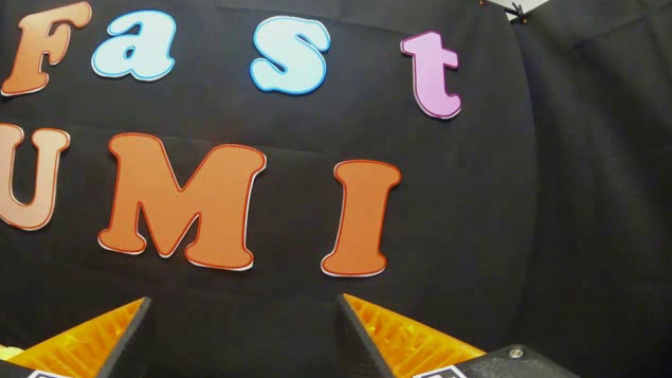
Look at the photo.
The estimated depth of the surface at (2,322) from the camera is 55 centimetres.
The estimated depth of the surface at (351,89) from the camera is 86 centimetres.
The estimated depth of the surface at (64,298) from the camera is 62 centimetres.
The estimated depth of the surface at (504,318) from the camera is 92 centimetres.
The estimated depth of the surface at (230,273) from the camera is 73 centimetres.
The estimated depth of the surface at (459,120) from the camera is 94 centimetres.
